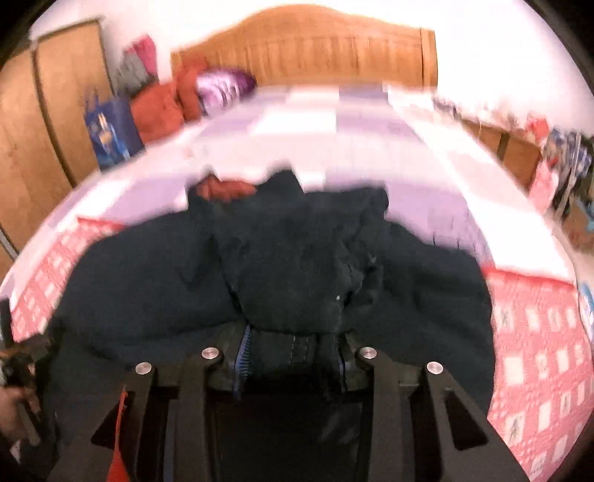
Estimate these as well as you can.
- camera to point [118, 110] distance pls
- 69.7 cm
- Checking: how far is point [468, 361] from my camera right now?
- 13.7 cm
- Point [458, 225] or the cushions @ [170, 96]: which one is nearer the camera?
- point [458, 225]
